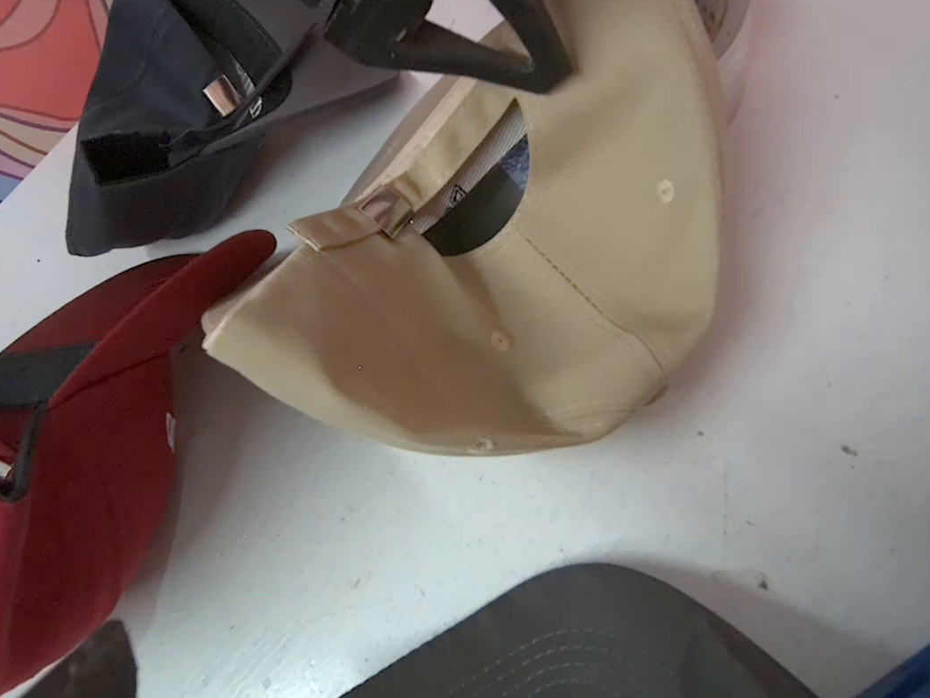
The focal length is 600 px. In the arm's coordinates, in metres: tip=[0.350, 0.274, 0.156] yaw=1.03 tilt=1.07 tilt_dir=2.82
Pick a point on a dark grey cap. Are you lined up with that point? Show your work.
Dark grey cap: pixel (514, 686)
Spot straight below the gripper: (562, 689)
Error right in the picture ≈ -0.017 m
Error up in the picture ≈ 0.001 m
Picture right, in the arm's axes = (cos(yaw), sin(yaw)) = (cos(1.03), sin(1.03)) = (0.515, 0.857)
Picture up, in the arm's axes = (-sin(yaw), cos(yaw)) = (-0.857, 0.515)
Move = error right × picture right + error up × picture up = -0.017 × (0.515, 0.857) + 0.001 × (-0.857, 0.515) = (-0.010, -0.014) m
Goal = tip + move = (0.350, 0.274) + (-0.010, -0.014) = (0.340, 0.260) m
Distance to move = √((-0.010)² + (-0.014)²) = 0.017 m
Lined up (within 0.02 m)? 0.017 < 0.02, so yes
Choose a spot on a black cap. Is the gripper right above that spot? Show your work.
Black cap: pixel (162, 149)
Spot straight below the gripper: (562, 689)
Error right in the picture ≈ -0.200 m
Error up in the picture ≈ 0.265 m
Picture right, in the arm's axes = (cos(yaw), sin(yaw)) = (cos(1.03), sin(1.03)) = (0.515, 0.857)
Picture up, in the arm's axes = (-sin(yaw), cos(yaw)) = (-0.857, 0.515)
Move = error right × picture right + error up × picture up = -0.200 × (0.515, 0.857) + 0.265 × (-0.857, 0.515) = (-0.330, -0.035) m
Goal = tip + move = (0.350, 0.274) + (-0.330, -0.035) = (0.020, 0.239) m
Distance to move = √((-0.330)² + (-0.035)²) = 0.332 m
Lined up (within 0.02 m)? 0.332 ≥ 0.02, so no
